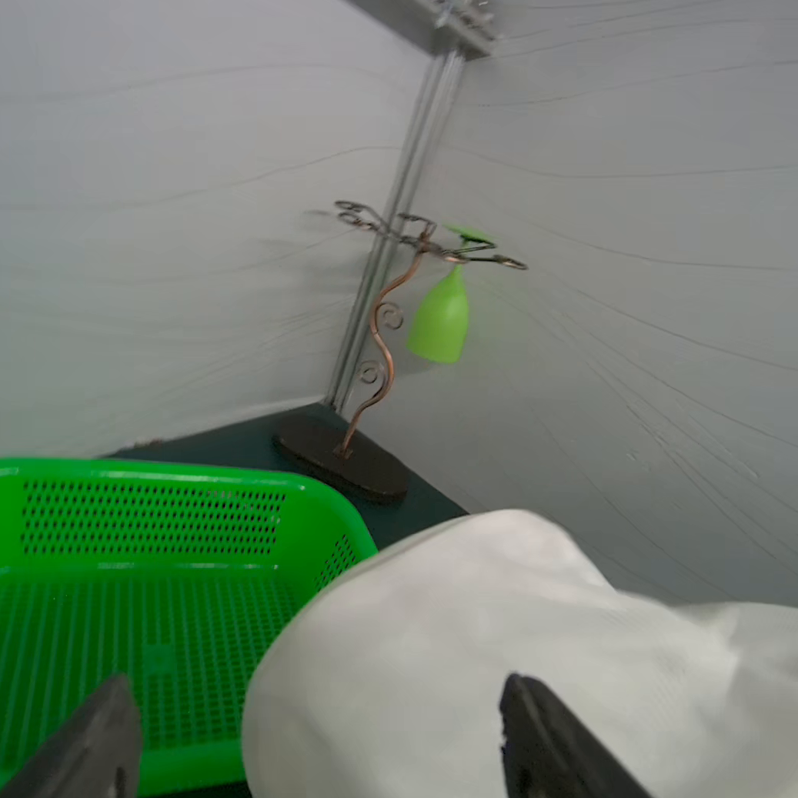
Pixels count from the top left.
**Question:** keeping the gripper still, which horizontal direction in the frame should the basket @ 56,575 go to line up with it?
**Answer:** right

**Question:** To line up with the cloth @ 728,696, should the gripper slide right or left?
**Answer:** right

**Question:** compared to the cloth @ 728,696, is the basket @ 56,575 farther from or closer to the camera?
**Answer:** farther

